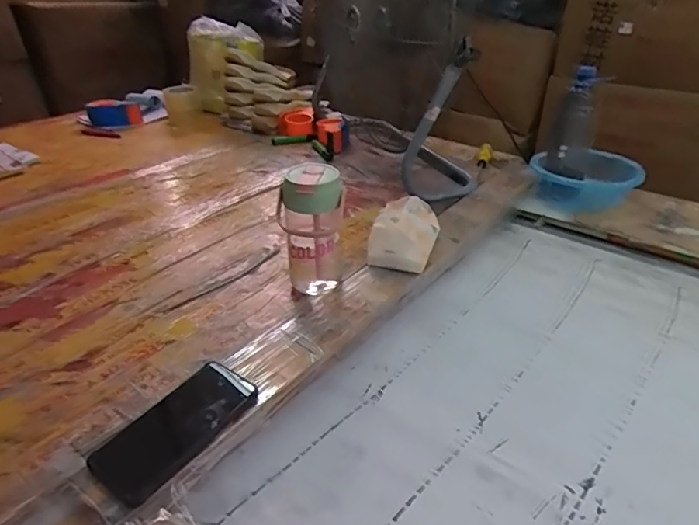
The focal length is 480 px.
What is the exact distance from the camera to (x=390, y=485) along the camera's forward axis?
51.8 cm

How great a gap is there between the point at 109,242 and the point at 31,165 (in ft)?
1.760

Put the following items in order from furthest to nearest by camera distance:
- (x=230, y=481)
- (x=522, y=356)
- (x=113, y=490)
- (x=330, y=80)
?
1. (x=330, y=80)
2. (x=522, y=356)
3. (x=230, y=481)
4. (x=113, y=490)

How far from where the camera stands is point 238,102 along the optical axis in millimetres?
1464

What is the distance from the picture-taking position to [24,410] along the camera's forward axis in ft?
1.790

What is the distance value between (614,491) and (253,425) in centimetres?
39.4

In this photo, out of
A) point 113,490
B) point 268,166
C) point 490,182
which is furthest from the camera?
point 268,166

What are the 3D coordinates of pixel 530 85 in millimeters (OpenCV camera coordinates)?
(719, -702, 1933)

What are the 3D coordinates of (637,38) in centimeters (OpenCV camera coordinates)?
(100.2, -77.9, 169.2)

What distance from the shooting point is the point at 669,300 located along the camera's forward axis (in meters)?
0.791

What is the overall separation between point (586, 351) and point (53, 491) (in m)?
0.676

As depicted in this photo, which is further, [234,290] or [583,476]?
[234,290]

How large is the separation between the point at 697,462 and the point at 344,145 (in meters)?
1.030

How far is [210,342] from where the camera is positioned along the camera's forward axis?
64.4 centimetres

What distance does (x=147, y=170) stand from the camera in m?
1.142

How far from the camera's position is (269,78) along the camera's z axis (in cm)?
149.4

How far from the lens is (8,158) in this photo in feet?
3.932

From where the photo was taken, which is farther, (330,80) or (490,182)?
(330,80)

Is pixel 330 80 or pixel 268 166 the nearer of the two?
pixel 268 166

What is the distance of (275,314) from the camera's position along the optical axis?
699mm

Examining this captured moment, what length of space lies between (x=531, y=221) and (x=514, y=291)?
0.853 ft

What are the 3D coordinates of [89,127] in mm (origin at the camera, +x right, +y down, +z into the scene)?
(-789, -409, 1474)

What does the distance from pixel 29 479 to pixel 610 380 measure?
0.685m
